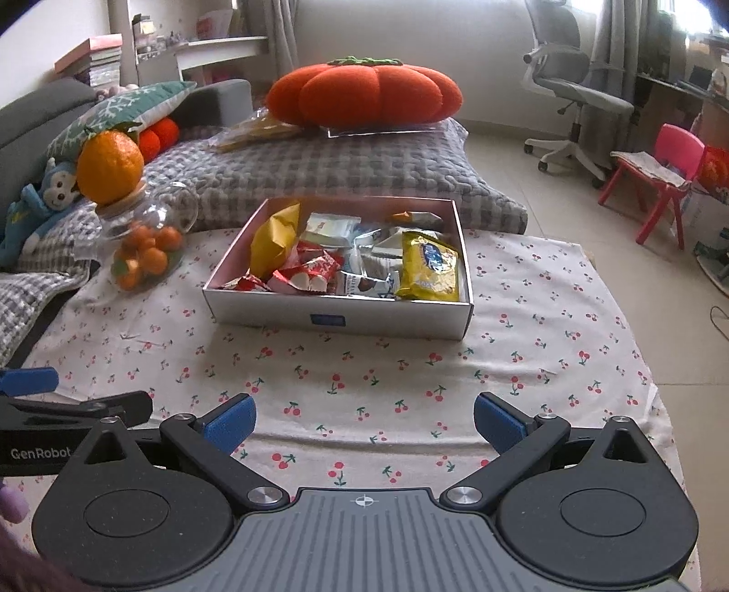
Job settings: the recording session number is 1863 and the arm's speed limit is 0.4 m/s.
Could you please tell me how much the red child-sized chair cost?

I'm afraid the price of the chair can't be told from this photo.

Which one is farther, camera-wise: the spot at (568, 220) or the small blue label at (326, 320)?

the spot at (568, 220)

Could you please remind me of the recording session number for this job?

The recording session number is 1863.

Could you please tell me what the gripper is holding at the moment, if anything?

The gripper isn't holding anything; its jaws are open and empty.

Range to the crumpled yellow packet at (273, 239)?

approximately 33.7 cm

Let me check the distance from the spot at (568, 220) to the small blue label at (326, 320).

approximately 120.7 cm

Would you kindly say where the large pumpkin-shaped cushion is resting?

It is resting on the grey quilted seat behind the table.

